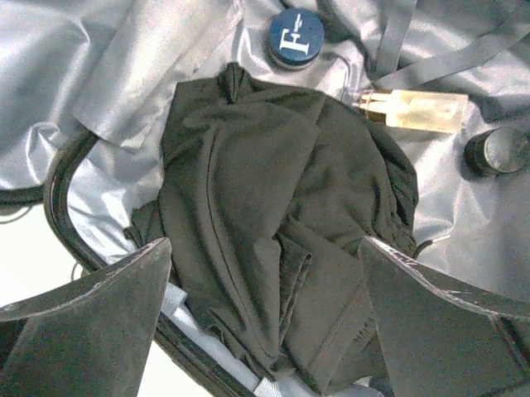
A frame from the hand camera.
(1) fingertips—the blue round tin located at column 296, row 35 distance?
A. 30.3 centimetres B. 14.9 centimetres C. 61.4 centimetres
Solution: A
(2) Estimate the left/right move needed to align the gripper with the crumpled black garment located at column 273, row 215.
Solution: right: 0.7 centimetres
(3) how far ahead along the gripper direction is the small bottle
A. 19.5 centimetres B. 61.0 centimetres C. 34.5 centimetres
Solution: A
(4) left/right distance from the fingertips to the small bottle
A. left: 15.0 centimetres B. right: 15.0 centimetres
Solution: B
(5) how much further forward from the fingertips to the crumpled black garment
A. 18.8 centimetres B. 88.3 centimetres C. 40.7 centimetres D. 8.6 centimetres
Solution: D
